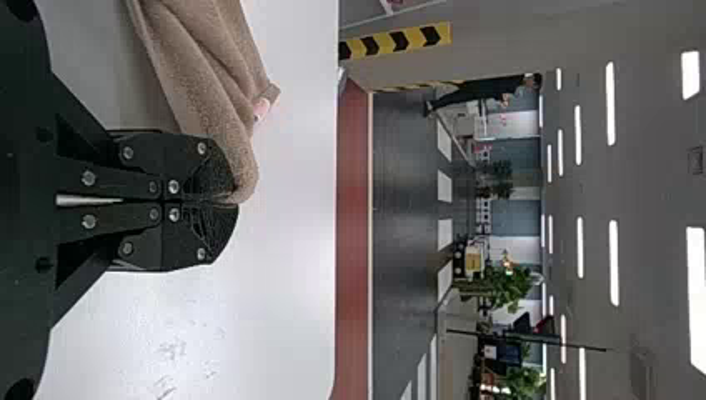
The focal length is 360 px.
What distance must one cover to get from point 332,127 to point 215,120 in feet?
1.00

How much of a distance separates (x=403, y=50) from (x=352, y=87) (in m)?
0.72

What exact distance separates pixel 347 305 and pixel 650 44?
2.58 m

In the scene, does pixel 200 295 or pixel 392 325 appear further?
pixel 392 325

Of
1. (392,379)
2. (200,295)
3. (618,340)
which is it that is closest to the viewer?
(200,295)

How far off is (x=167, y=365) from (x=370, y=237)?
295.7cm

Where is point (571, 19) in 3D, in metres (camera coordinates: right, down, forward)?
(1.129, -0.948, 1.894)

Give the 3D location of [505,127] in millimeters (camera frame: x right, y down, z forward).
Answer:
(5064, -2446, 12428)

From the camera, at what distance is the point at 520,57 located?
233.6 cm

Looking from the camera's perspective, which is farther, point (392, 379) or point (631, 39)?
point (392, 379)

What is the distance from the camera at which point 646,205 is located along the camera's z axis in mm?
4231

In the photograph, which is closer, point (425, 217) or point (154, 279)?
point (154, 279)

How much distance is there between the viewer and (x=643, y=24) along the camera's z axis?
76.44 inches

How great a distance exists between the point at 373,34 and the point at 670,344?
4264mm

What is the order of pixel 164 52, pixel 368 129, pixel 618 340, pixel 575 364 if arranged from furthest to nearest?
pixel 575 364 > pixel 618 340 > pixel 368 129 > pixel 164 52

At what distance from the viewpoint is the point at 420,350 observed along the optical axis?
5.00 metres

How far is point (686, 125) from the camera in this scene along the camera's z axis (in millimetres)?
3331

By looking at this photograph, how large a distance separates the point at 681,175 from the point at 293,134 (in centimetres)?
434.1

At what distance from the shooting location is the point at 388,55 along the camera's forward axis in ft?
7.68

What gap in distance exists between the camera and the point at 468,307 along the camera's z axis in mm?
9074

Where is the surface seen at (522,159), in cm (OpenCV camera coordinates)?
(562.0, -135.0, 1238.6)

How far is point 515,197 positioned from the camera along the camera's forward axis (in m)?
12.56

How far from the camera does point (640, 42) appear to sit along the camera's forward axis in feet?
7.00
